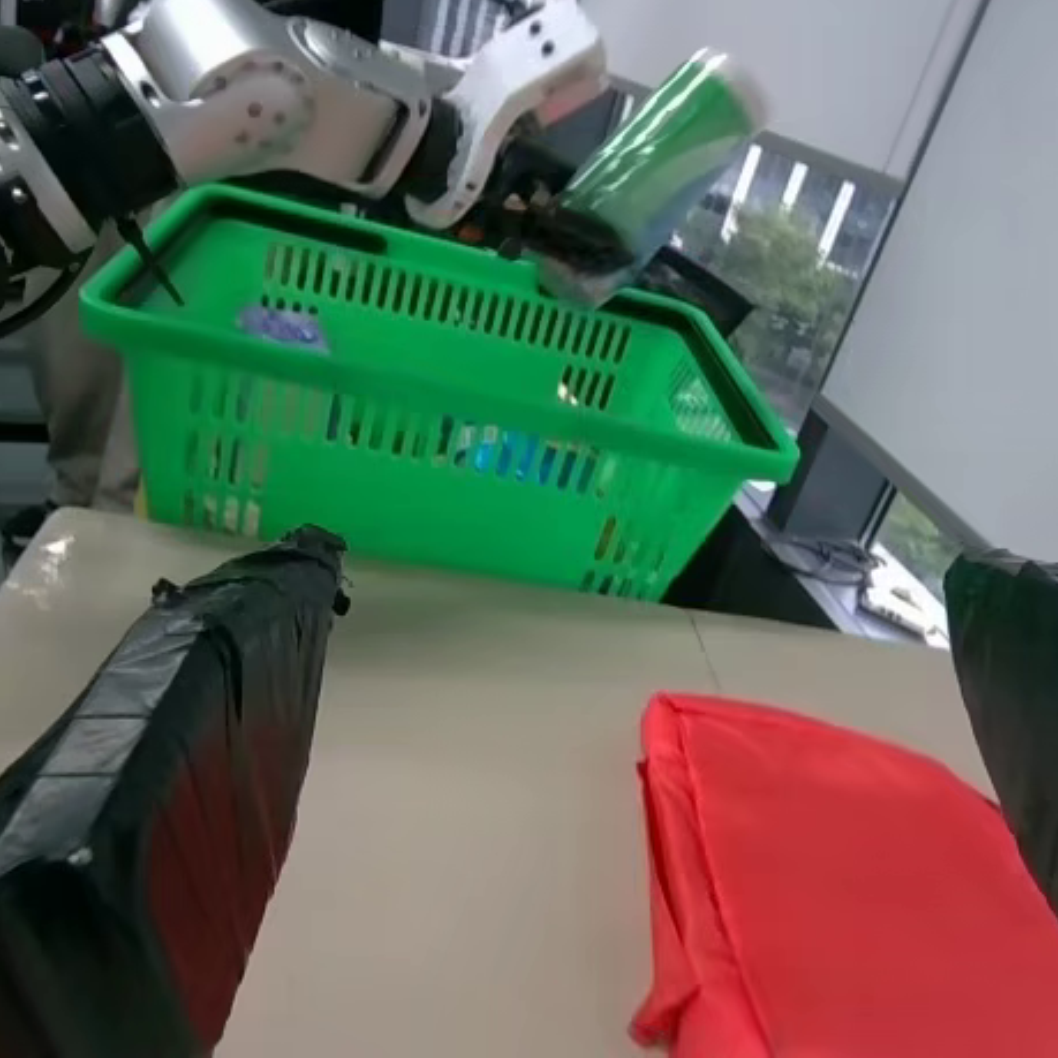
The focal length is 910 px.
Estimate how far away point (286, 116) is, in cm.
34.2
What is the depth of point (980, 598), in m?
0.094
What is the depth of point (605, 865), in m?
0.393
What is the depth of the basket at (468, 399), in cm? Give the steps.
True size ≈ 37.0 cm
Opposite edges: (117, 343), (798, 453)
Apparent size = √((798 - 117)² + (453 - 343)²) = 690 px
Depth = focal length × true size / apparent size = 910 × 37.0 / 690 = 48.8 cm
